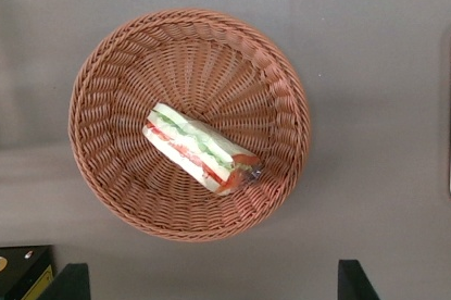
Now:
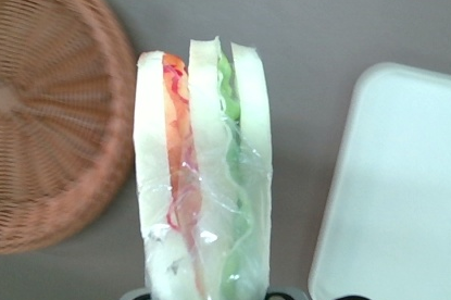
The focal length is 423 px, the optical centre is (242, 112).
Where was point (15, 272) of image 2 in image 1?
[227, 248]
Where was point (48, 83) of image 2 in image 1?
[219, 103]
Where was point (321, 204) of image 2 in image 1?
[444, 132]
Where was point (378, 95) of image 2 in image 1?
out of view
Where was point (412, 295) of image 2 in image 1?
out of view
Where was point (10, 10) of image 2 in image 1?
[175, 57]
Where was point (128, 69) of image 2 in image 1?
[292, 76]
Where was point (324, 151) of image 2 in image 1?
[437, 92]
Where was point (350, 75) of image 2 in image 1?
[444, 29]
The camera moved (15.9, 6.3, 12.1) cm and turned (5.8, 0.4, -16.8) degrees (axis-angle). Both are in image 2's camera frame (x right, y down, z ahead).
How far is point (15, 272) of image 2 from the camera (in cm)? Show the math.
Match in image 1: (227, 248)
Lens distortion: small
With the camera's turn undone = (227, 248) rotated by (-5.8, -0.4, 16.8) degrees = (177, 285)
Disparity in x = 177 − 15 = 162 px
Pixels from centre = 177 − 242 = -65 px
Depth = (focal length × move right − pixels from centre × move ahead) ÷ disparity = (423 × 15.9 − (-65) × 12.1) ÷ 162 = (6725.7 − (-786.5)) ÷ 162 = 7512.2 ÷ 162 = 46.4 cm
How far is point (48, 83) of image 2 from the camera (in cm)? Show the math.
Match in image 1: (219, 103)
Lens distortion: small
With the camera's turn undone = (219, 103) rotated by (-5.8, -0.4, 16.8) degrees = (213, 139)
Disparity in x = 213 − 48 = 165 px
Pixels from centre = 213 − 242 = -29 px
Depth = (focal length × move right − pixels from centre × move ahead) ÷ disparity = (423 × 15.9 − (-29) × 12.1) ÷ 165 = (6725.7 − (-350.9)) ÷ 165 = 7076.6 ÷ 165 = 42.9 cm
